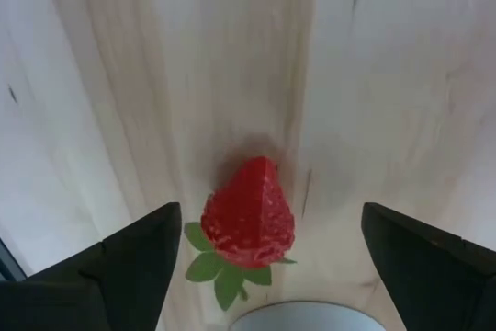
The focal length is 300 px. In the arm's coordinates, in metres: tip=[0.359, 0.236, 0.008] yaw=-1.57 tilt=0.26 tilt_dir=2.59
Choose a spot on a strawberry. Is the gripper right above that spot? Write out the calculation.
Strawberry: at (248, 214)
Where the gripper would land: (282, 215)
Offset right in the image ≈ -0.011 m
Offset up in the image ≈ 0.011 m
Image right, in the arm's axes = (cos(yaw), sin(yaw)) = (cos(-1.57), sin(-1.57)) = (0.001, -1.000)
Image up, in the arm's axes = (-sin(yaw), cos(yaw)) = (1.000, 0.001)
Move = offset right × image right + offset up × image up = -0.011 × (0.001, -1.000) + 0.011 × (1.000, 0.001) = (0.011, 0.011) m
Goal = tip + move = (0.359, 0.236) + (0.011, 0.011) = (0.370, 0.247) m
Length of the move = √(0.011² + 0.011²) = 0.016 m
Lined up (within 0.02 m)? 0.016 < 0.02, so yes
